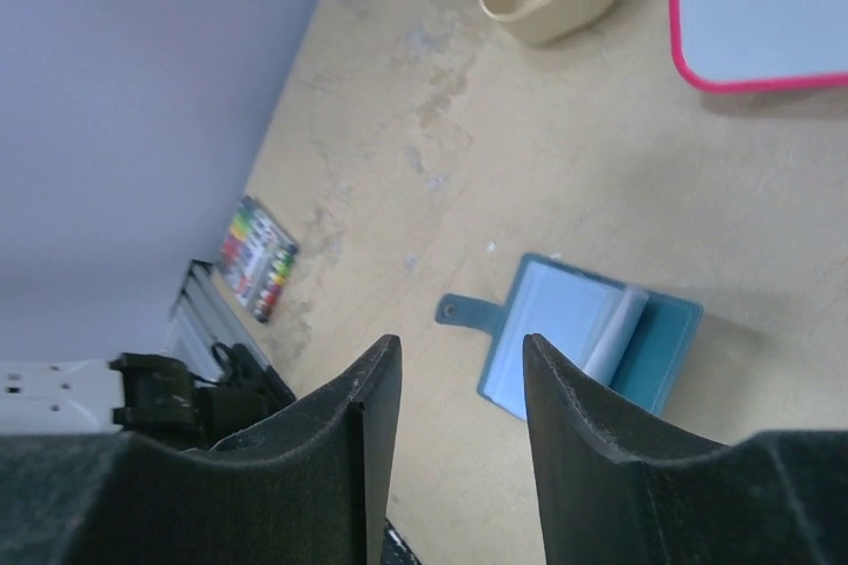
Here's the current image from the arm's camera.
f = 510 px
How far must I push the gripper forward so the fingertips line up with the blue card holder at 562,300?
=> The blue card holder at 562,300 is 11.2 centimeters ahead.
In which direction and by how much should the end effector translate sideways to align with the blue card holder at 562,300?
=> 6.1 centimeters to the right to line up with the blue card holder at 562,300.
